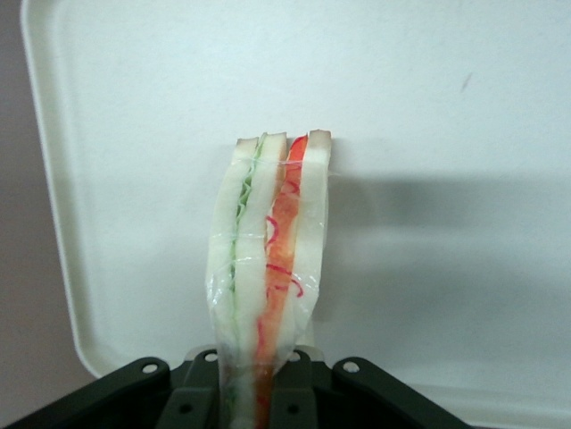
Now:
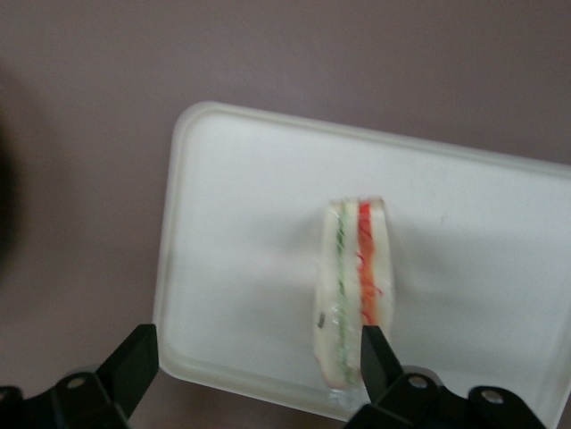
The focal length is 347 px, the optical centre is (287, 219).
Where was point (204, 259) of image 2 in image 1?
[120, 217]
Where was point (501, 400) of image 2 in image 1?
on the gripper
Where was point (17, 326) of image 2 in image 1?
out of view
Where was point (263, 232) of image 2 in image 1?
[192, 161]
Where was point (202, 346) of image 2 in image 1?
[147, 339]
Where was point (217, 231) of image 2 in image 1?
[126, 171]
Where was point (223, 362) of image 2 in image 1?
[180, 356]
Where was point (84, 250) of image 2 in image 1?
out of view
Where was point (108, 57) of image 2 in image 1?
out of view
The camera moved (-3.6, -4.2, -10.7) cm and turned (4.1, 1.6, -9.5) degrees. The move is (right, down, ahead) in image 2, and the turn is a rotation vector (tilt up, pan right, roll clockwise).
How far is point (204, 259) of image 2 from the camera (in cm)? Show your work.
Same point in image 1: (120, 217)
Lens distortion: small
Without the rotation = (120, 217) rotated by (-4.1, -1.6, 9.5) degrees = (109, 213)
Shift in x = 109 - 204 = -95 px
Pixels from centre = 109 - 287 = -178 px
Depth = (focal length * move right - pixels from centre * move ahead) / shift = (347 * (-3.6) - (-178) * (-10.7)) / (-95) = (-1249.2 - 1904.6) / (-95) = -3153.8 / (-95) = 33.2 cm
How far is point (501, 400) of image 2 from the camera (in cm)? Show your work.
Same point in image 1: it moves with the camera, so can't triangulate
Estimated depth ≈ 9.2 cm
